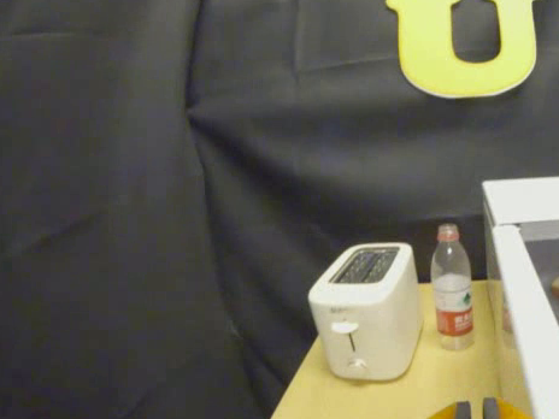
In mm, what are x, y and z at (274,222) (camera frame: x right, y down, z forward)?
(-14, 34, 944)

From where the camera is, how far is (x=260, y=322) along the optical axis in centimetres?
103.7

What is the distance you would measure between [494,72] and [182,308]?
2.975 ft

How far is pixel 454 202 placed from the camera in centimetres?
75.5

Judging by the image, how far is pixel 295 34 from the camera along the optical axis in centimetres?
82.8

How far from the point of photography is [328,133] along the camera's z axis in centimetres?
83.3

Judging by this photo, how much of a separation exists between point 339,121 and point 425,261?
1.333ft

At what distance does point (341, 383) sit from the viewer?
555 mm

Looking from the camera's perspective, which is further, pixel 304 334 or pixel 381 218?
pixel 304 334

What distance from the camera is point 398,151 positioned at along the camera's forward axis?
0.784 meters

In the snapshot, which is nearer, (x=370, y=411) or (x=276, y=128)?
(x=370, y=411)

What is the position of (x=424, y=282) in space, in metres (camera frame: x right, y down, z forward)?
(0.324, 0.190, 0.814)

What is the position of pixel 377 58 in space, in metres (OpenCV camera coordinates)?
(0.180, -0.371, 0.763)

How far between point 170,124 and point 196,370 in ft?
2.061

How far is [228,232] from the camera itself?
0.990m

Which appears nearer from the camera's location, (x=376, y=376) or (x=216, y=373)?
(x=376, y=376)

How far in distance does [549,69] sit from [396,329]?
0.686 metres

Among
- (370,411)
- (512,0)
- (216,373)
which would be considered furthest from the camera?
(216,373)

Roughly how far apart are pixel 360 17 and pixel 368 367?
2.604 ft

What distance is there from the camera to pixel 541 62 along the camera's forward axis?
24.78 inches

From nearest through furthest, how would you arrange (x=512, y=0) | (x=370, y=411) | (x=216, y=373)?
1. (x=370, y=411)
2. (x=512, y=0)
3. (x=216, y=373)

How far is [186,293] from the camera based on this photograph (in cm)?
88.4

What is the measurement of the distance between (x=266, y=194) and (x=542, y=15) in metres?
0.795
